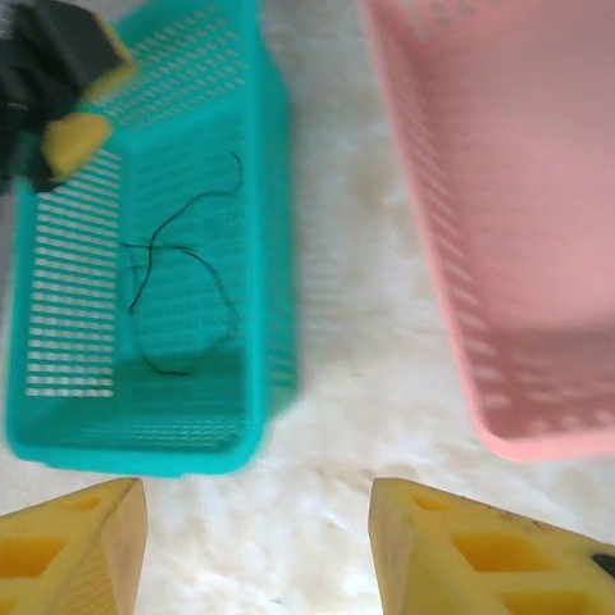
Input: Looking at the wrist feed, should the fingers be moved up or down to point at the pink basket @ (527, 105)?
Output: up
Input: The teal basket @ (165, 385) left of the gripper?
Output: yes
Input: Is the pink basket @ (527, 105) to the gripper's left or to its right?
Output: right
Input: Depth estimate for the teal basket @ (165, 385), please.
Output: 46.0 centimeters
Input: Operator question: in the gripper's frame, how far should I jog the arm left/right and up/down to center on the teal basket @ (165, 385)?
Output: left 8.1 centimeters, down 18.7 centimeters
